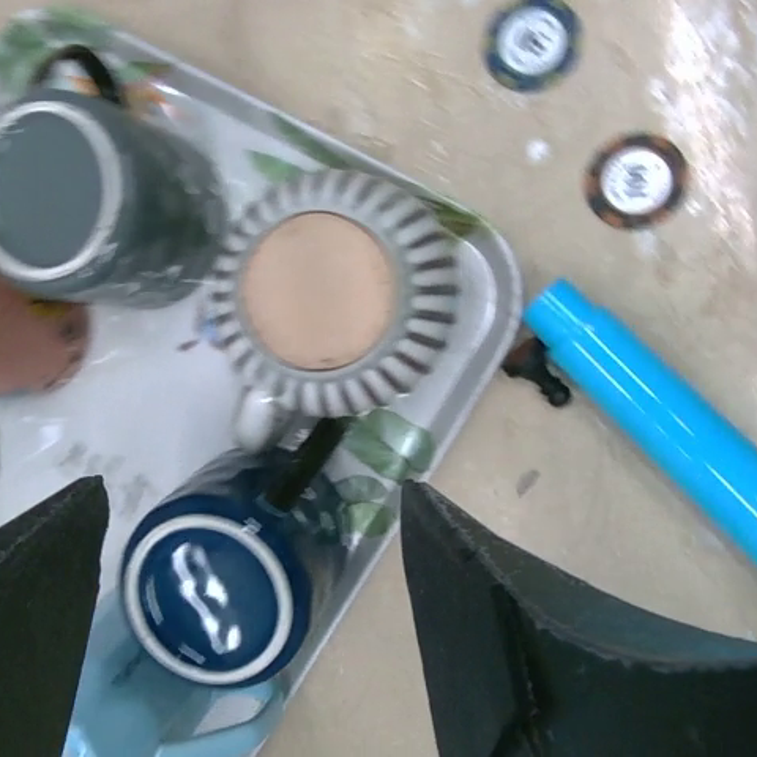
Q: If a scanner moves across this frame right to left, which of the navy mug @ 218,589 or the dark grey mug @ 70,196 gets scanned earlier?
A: The navy mug
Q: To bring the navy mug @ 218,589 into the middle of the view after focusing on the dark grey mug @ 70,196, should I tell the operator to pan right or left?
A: Right
